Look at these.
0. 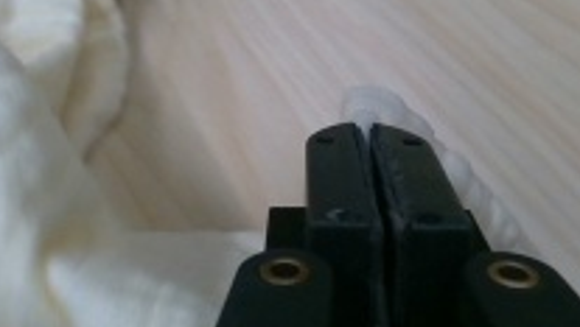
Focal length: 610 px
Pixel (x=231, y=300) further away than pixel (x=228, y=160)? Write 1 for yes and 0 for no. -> 0
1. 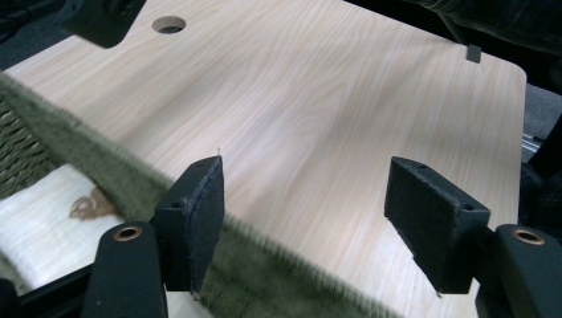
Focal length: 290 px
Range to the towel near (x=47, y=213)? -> 0.24 meters
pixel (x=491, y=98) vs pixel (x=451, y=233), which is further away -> Pixel (x=491, y=98)
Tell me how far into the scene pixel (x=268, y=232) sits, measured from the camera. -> 0.27 meters
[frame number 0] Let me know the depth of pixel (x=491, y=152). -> 0.16 meters
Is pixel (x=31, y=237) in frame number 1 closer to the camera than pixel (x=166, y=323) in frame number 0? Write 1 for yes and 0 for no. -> 0
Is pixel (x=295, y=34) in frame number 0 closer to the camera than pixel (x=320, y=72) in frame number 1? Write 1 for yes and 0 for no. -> 1
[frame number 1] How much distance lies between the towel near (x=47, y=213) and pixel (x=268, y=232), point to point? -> 0.19 meters
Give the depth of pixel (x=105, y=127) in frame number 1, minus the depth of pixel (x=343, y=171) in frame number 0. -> 0.23 meters
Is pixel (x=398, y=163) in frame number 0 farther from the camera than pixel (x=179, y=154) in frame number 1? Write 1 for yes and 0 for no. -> 0
